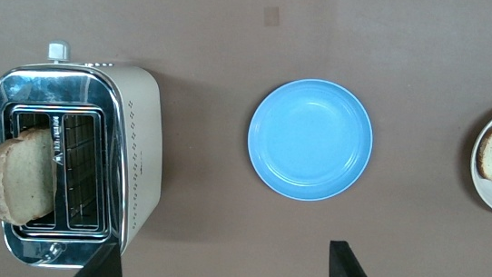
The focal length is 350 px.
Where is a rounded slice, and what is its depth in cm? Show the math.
Pixel: (19, 186)
Opposite edges: (17, 137), (26, 222)
Apparent span = √((26 − 17)² + (222 − 137)²) = 85 px
True span ≈ 9.7 cm
Depth = focal length × true span ÷ apparent span = 350 × 9.7 ÷ 85 = 39.9 cm
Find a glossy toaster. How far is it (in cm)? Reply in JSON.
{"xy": [132, 150], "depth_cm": 43.4}
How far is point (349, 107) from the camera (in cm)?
56.3
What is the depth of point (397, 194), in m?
0.595
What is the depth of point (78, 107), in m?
0.393
